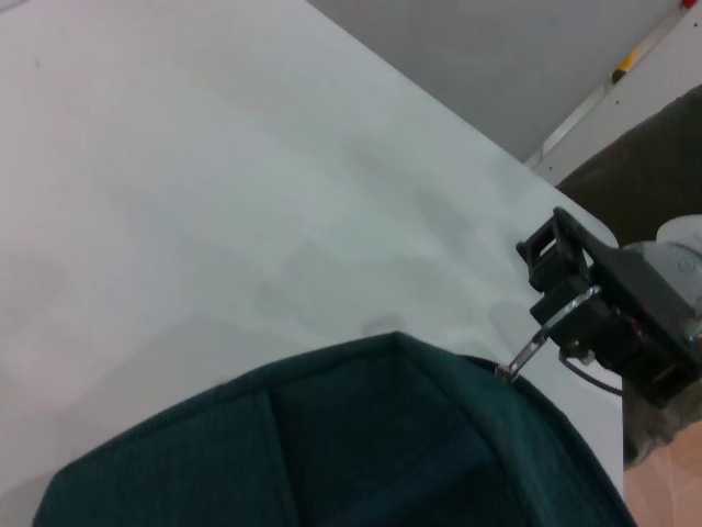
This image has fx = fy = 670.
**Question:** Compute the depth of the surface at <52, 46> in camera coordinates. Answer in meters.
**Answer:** 0.480 meters

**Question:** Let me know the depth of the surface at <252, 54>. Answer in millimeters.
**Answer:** 603 millimeters

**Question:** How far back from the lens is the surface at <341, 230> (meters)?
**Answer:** 0.532 meters

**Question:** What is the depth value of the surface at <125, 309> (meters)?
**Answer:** 0.391 meters

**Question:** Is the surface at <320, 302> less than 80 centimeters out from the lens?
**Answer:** yes

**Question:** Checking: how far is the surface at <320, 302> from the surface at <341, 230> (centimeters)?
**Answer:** 8.1 centimeters

